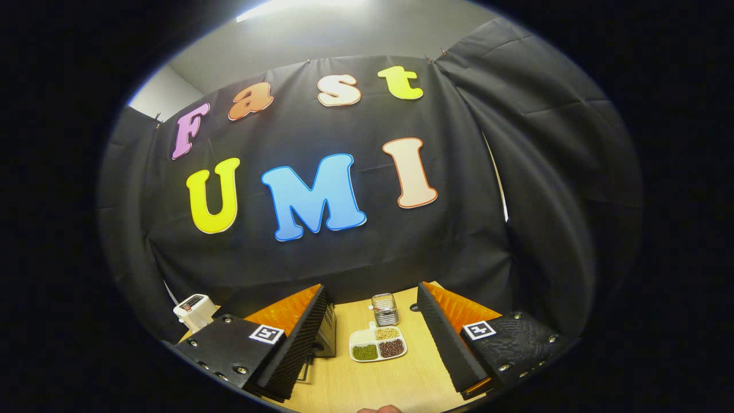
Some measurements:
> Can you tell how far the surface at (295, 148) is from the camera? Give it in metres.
The depth is 0.611 metres.
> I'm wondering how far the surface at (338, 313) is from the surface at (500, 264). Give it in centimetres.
I get 78.2 centimetres.
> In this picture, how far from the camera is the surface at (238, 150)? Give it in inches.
22.1 inches.
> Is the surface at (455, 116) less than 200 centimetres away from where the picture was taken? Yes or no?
yes
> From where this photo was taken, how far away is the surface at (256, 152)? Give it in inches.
That's 22.9 inches.
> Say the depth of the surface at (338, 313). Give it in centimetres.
Maybe 58.9 centimetres.
